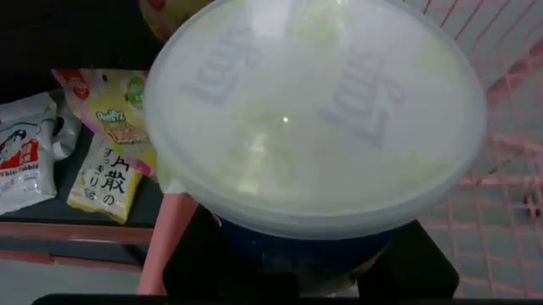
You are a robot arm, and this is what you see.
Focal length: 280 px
In this photo, does the spot at pixel (x=128, y=224) lie less than 20 centimetres from the point the shot was taken from? Write 1 for yes and 0 for no.
0
Quick one: depth of the spot at pixel (x=102, y=224)?
45.5 centimetres
Please tell me the depth of the spot at pixel (x=112, y=192) as seen from the camera.
45.0 centimetres
whats closer to the camera the spot at pixel (x=27, y=102) or the spot at pixel (x=151, y=206)
the spot at pixel (x=151, y=206)
Need depth of the spot at pixel (x=26, y=191) from the camera.
50.8 centimetres
How far away from the viewer does the spot at pixel (x=98, y=161) sit?
47.6 centimetres
